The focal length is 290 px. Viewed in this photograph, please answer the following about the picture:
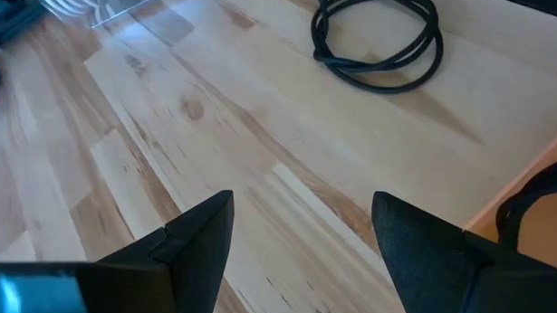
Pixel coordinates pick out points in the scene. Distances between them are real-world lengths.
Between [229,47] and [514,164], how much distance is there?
0.272m

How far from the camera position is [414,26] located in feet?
0.845

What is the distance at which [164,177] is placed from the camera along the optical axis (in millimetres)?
264

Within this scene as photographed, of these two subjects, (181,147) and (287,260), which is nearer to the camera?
(287,260)

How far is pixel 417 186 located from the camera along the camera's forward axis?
0.649ft

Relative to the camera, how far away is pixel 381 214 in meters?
0.098

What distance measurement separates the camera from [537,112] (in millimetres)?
196

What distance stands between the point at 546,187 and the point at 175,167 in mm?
258

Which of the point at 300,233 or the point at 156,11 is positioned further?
the point at 156,11

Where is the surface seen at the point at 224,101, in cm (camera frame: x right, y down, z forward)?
(-5.2, -5.3, 28.4)

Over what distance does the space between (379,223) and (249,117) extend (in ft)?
0.614

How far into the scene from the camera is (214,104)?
0.286 metres

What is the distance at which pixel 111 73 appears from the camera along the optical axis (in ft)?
1.181

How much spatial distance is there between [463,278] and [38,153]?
0.415 m

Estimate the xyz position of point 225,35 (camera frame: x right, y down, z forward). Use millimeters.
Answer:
(-58, -134, 327)

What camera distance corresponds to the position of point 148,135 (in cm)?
29.4

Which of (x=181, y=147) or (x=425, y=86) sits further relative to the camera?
(x=181, y=147)

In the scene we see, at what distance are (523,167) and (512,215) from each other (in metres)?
0.044

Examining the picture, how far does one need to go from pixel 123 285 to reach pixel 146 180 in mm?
246

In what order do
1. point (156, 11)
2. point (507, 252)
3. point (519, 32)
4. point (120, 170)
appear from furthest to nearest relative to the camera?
point (156, 11) > point (120, 170) > point (519, 32) > point (507, 252)

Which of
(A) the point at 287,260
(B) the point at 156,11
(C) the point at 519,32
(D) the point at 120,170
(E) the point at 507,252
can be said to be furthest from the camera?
(B) the point at 156,11

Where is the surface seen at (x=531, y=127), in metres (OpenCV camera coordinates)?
(0.169, -0.020, 0.193)

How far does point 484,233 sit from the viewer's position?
165mm
